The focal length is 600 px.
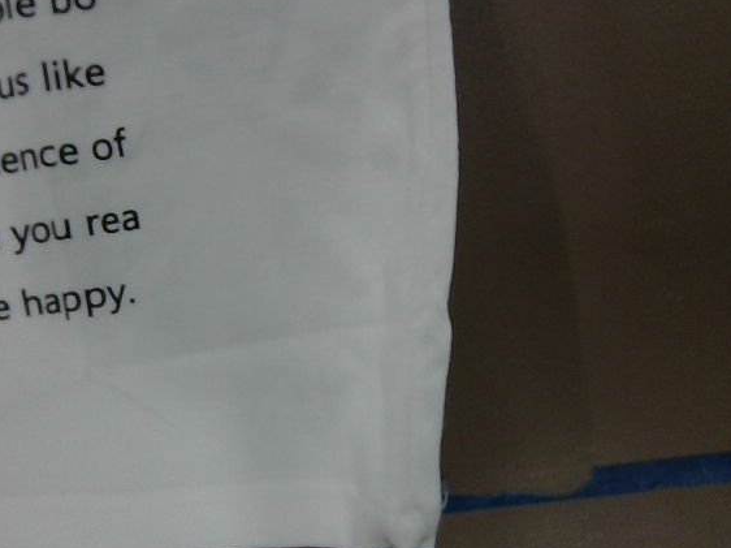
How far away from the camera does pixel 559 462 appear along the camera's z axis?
0.19 metres

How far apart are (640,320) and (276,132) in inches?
4.95

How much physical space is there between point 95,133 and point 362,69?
83 mm

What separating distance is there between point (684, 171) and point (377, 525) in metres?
0.14

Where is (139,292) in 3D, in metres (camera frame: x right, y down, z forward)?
(-0.070, 0.006, 0.186)

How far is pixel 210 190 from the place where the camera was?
0.18 metres

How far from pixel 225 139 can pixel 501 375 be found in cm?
11.2

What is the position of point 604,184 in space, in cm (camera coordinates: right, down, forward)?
(7.2, -2.7, 18.3)

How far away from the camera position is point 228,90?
0.18 meters

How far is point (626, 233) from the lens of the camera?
18.5 cm

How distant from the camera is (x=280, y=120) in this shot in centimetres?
18.1

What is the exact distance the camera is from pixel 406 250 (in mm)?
183

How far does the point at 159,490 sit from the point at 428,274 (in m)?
0.11

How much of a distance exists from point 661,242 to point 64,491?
203 mm

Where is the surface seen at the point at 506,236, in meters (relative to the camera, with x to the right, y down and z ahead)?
(0.043, -0.012, 0.185)

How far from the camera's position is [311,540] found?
193 millimetres

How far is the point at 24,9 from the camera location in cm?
17.7

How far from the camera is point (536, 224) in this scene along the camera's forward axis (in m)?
0.18
